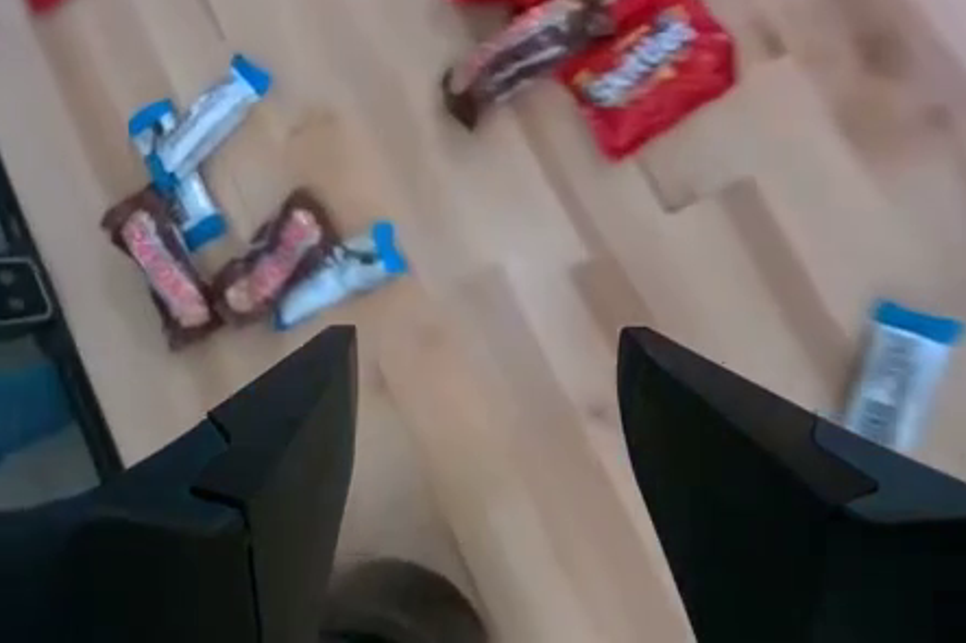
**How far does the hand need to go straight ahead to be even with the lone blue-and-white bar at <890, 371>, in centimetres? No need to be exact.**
18 cm or so.

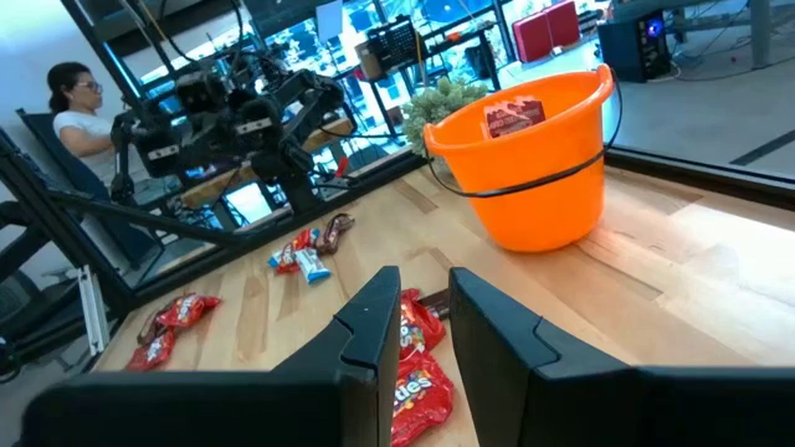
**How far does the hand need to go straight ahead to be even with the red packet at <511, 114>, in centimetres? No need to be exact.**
36 cm or so.

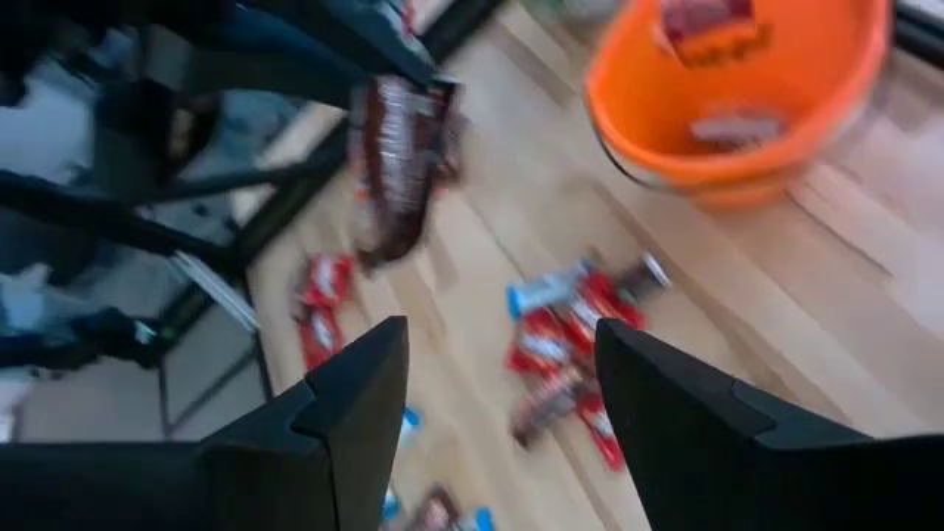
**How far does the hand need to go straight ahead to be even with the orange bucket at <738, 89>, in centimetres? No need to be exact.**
33 cm or so.

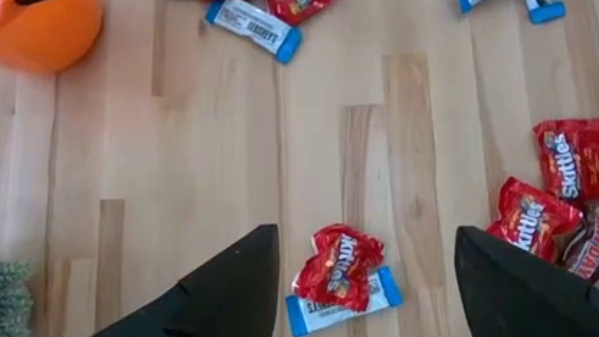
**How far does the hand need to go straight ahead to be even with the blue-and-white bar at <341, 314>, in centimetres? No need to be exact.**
23 cm or so.

